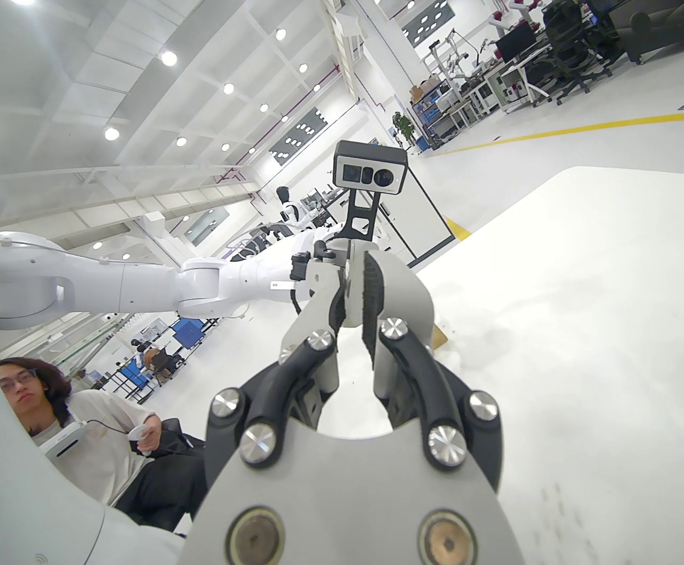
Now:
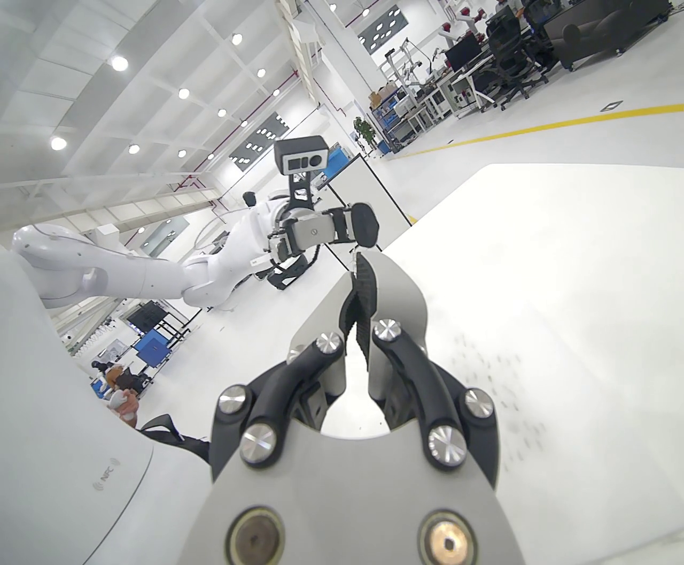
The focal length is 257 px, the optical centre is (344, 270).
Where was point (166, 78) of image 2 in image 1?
[212, 73]
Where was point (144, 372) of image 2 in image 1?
[178, 353]
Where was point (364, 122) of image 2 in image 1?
[403, 117]
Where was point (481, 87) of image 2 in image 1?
[534, 80]
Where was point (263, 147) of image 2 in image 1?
[301, 142]
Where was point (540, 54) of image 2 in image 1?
[603, 45]
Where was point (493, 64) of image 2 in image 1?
[549, 54]
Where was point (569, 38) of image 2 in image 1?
[638, 27]
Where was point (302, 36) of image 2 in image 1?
[345, 29]
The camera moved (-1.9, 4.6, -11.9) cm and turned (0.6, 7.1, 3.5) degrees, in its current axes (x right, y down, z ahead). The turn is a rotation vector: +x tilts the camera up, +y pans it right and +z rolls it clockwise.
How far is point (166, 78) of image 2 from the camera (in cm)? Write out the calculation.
In image 1: (212, 73)
Lens distortion: too large to triangulate
Estimated depth ≈ 391.3 cm
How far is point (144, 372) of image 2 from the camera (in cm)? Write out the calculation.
In image 1: (178, 353)
Lens distortion: too large to triangulate
Estimated depth ≈ 508.9 cm
